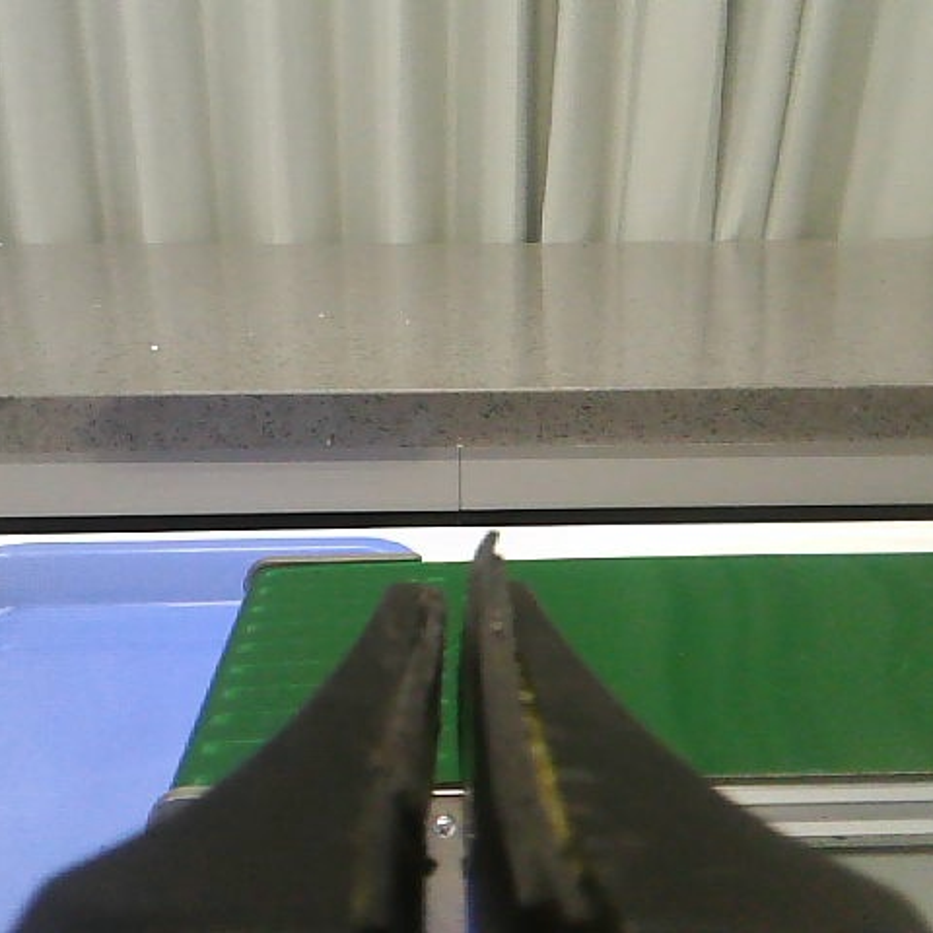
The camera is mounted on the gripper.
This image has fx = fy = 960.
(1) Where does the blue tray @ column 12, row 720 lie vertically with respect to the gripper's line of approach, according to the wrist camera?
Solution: down: 0.207 meters
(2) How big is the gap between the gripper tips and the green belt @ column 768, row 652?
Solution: roughly 0.283 meters
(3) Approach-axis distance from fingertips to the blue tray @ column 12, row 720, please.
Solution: roughly 0.270 meters
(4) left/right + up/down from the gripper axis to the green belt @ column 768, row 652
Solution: right: 0.121 meters, then down: 0.137 meters
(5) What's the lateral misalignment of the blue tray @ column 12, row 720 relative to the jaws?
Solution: left: 0.199 meters
